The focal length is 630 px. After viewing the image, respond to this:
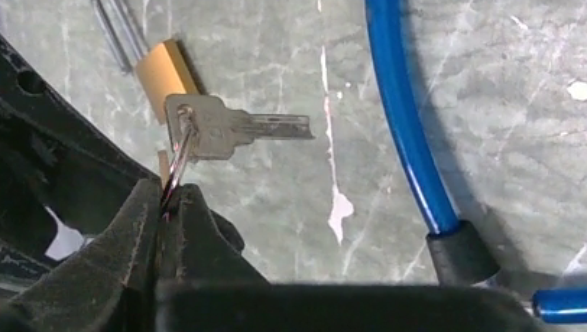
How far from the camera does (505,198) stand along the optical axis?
0.262m

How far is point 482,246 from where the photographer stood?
10.58 inches

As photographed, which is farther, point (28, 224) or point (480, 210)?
point (480, 210)

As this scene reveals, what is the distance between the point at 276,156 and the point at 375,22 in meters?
0.130

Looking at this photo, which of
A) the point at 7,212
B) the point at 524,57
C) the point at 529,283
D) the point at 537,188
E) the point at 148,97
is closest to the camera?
the point at 7,212

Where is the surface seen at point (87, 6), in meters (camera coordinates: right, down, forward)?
(-0.165, -0.127, 0.476)

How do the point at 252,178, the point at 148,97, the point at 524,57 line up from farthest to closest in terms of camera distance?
1. the point at 148,97
2. the point at 252,178
3. the point at 524,57

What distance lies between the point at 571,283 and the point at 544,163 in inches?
1.94

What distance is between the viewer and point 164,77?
398mm

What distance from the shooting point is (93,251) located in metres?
0.095

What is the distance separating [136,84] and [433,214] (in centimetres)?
27.4

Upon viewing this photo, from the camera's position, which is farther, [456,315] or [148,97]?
[148,97]

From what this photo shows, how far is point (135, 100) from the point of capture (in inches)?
18.79

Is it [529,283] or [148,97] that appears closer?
[529,283]

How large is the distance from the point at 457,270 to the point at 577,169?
62 mm

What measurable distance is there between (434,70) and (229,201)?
0.211 metres

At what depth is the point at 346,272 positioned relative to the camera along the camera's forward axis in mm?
364

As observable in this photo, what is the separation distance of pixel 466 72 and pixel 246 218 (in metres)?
0.213

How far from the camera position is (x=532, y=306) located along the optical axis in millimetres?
261

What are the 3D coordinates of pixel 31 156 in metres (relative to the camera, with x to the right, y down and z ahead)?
(-0.083, -0.003, 0.189)

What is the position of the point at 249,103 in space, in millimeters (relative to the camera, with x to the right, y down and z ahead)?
(-27, -37, 365)

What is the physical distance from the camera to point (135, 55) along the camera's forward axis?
427 millimetres

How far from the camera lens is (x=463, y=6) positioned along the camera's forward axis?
236mm
